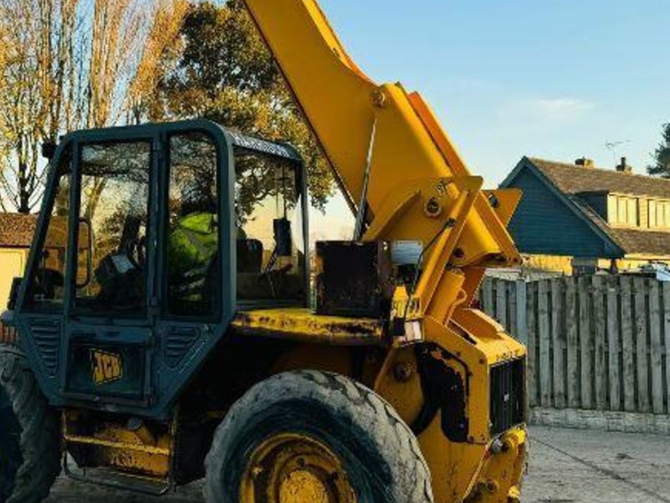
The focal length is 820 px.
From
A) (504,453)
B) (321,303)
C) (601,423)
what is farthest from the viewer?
(601,423)

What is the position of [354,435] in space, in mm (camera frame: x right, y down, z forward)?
(81, 850, 3997)

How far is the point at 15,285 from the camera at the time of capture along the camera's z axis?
5363mm

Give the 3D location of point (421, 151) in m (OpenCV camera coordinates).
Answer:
(0.49, -0.57, 4.78)

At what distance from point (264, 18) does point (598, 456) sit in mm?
5982

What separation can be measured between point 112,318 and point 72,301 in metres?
0.35

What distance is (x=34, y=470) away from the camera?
4995 mm

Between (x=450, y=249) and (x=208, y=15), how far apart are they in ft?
75.2

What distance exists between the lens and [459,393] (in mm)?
4584

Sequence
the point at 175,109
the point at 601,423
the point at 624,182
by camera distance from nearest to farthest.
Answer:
the point at 601,423
the point at 175,109
the point at 624,182

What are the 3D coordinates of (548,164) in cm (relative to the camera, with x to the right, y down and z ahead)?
(861, -362, 3476)

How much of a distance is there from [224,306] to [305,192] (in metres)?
1.55

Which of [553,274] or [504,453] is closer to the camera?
[504,453]

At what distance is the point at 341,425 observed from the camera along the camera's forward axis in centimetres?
402

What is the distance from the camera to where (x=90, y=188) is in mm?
5094

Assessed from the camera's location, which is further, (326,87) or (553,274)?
(553,274)

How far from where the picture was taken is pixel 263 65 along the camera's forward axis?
81.7ft

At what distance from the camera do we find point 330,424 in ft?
13.3

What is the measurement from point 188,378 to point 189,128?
1.45 metres

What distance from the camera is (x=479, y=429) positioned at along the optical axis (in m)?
4.55

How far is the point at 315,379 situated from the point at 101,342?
145cm

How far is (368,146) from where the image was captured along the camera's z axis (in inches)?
193

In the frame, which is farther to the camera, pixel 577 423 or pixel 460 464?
pixel 577 423
